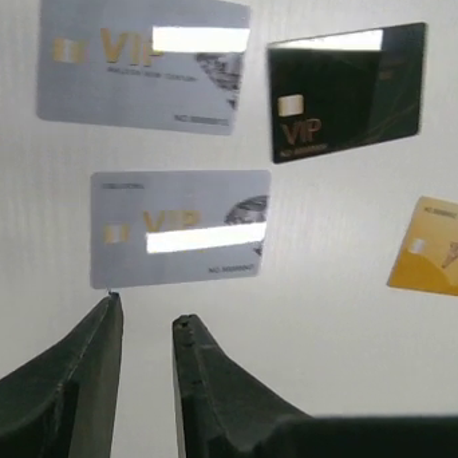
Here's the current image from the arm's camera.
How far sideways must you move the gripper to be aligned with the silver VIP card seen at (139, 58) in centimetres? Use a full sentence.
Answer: The lateral offset of the silver VIP card seen at (139, 58) from the gripper fingertips is 0.5 cm left.
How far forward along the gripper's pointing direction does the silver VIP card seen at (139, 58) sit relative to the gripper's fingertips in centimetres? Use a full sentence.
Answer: Moving straight along its axis, the tool tip reaches the level of the silver VIP card seen at (139, 58) after 11.6 cm.
